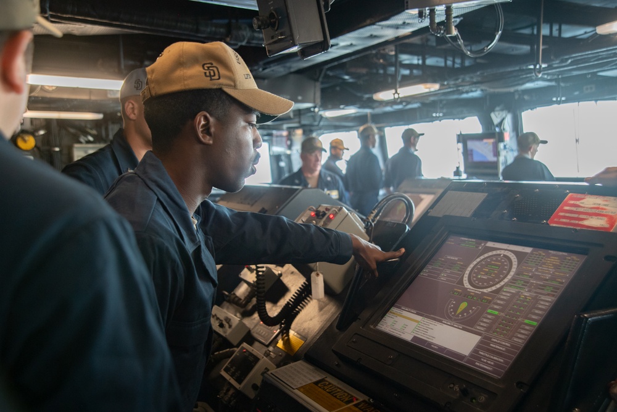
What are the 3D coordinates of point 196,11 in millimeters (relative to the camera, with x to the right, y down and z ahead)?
(-830, -1440, 3504)

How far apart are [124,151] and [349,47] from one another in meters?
2.23

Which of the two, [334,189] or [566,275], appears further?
[334,189]

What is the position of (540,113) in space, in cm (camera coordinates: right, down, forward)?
(412, -164, 840)

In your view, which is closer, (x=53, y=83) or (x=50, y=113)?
(x=53, y=83)

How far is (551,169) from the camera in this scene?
8.34 meters

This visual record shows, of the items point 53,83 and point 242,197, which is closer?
point 242,197

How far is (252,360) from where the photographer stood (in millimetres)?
1824

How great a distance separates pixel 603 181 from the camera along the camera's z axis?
59.7 inches

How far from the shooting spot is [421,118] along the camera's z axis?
10.3 metres

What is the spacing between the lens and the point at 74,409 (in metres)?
0.57

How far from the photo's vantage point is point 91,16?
304cm

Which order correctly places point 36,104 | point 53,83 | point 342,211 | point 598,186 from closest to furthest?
1. point 598,186
2. point 342,211
3. point 53,83
4. point 36,104

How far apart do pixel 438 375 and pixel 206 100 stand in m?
0.99

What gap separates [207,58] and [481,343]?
3.57ft

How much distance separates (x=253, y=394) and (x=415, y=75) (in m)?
6.34

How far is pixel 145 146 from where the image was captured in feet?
8.17

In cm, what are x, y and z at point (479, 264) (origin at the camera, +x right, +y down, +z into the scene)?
(54, 18, 149)

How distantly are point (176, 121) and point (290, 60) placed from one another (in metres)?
3.30

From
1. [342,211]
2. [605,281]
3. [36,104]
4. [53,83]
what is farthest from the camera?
[36,104]

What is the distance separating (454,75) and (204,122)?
216 inches

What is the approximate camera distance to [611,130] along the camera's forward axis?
7324mm

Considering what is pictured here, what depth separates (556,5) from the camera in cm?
484
